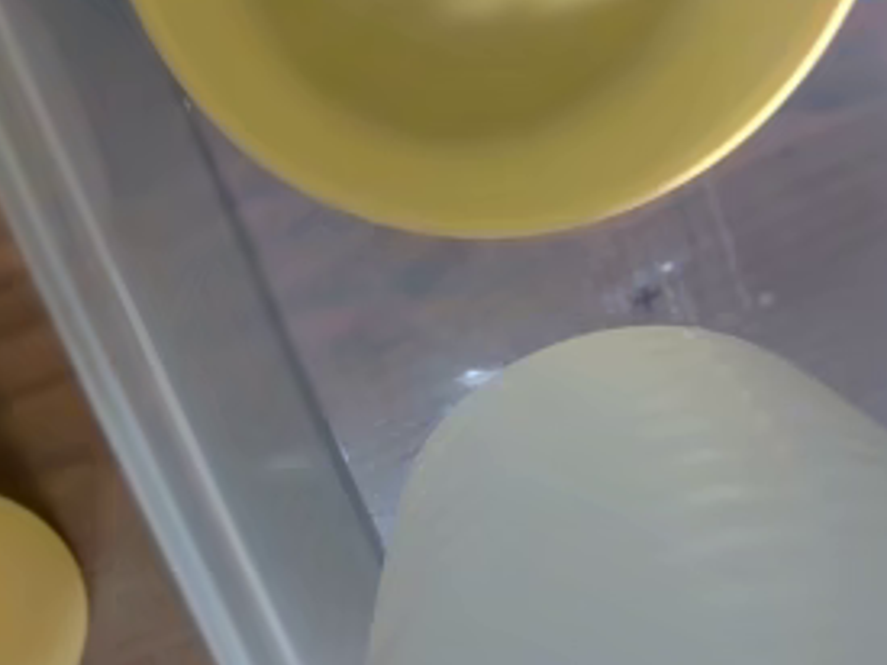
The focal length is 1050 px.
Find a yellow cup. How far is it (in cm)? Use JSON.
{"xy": [491, 30], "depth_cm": 19.8}
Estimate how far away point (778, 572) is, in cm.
7.4
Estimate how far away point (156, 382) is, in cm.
15.6
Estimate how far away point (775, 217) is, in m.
0.227
